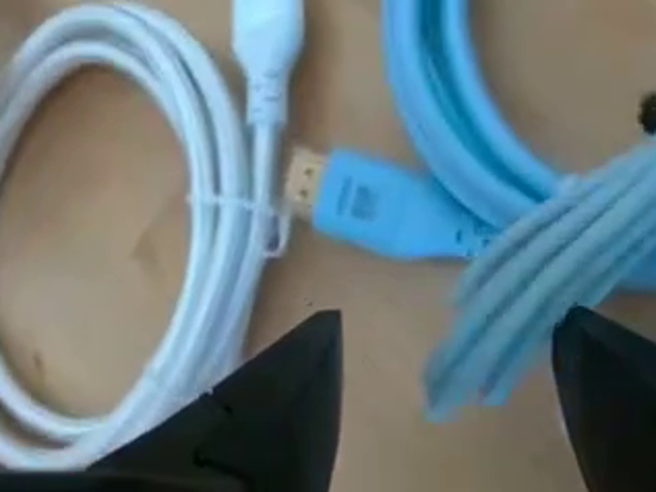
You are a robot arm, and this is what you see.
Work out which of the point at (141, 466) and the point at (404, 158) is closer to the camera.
the point at (141, 466)
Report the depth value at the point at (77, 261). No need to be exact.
21 centimeters
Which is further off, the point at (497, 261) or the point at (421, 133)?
the point at (421, 133)
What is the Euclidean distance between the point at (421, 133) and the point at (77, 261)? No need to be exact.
12 centimeters
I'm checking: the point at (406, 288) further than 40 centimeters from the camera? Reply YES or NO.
NO
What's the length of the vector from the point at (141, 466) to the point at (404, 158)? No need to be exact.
11 centimeters
